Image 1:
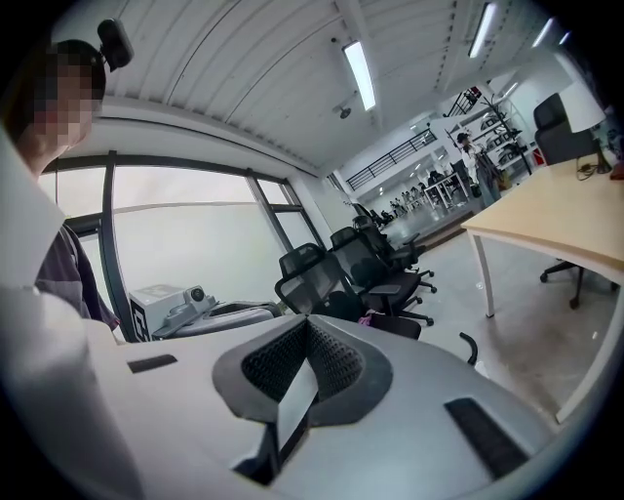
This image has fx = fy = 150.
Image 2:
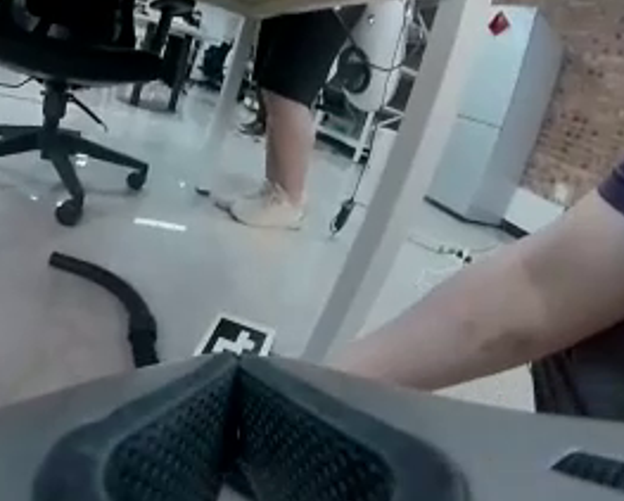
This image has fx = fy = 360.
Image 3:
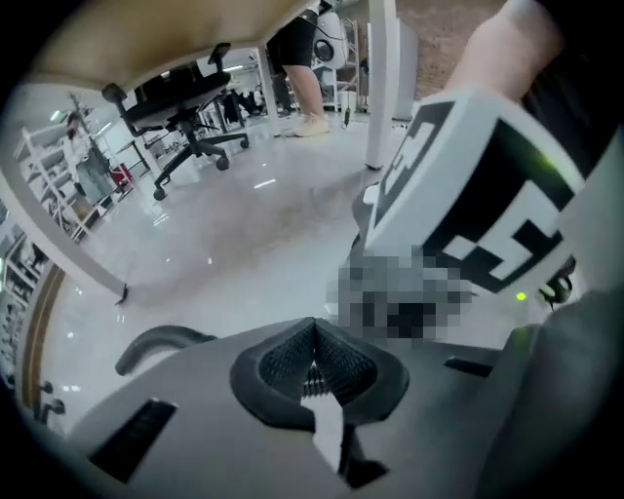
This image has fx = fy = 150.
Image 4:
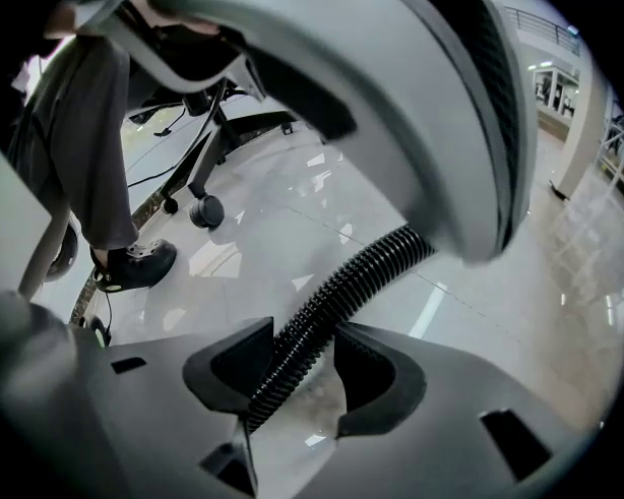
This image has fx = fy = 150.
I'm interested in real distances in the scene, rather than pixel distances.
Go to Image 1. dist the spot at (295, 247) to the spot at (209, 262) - 118.3 cm.
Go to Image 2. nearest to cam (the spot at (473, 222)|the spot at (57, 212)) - The spot at (57, 212).
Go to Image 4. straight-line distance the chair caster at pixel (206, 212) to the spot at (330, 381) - 33.1 cm.
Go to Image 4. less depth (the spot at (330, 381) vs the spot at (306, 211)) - The spot at (330, 381).
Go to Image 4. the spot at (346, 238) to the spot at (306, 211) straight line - 9.1 cm.
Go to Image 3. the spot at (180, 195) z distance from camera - 51.2 cm.
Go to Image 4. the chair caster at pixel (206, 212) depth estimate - 26.3 cm.
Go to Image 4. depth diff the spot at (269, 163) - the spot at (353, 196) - 21.3 cm.
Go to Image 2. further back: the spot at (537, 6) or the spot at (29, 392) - The spot at (537, 6).
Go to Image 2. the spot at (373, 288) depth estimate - 56.4 cm.
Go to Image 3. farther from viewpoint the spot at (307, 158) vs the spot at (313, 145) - The spot at (313, 145).
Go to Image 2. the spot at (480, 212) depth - 243.8 cm.
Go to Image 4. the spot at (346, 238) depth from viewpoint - 19.9 cm.
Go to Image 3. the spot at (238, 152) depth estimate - 78.6 cm.
